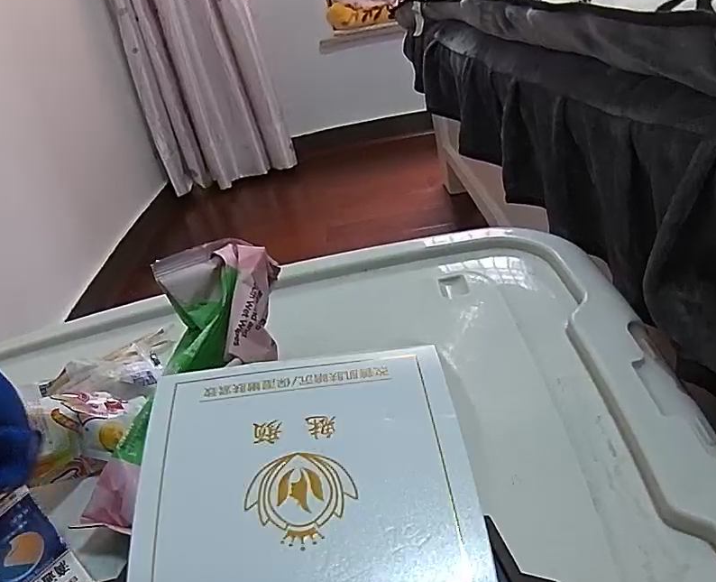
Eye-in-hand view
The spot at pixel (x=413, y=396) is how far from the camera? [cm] 10.5
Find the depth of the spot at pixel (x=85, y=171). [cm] 140.5
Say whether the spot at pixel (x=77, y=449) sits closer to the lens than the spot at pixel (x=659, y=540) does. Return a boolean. false
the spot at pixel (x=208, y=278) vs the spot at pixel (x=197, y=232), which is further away spot at pixel (x=197, y=232)
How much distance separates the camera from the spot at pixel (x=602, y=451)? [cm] 24.6
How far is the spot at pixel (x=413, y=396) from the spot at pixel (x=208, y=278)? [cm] 23.4
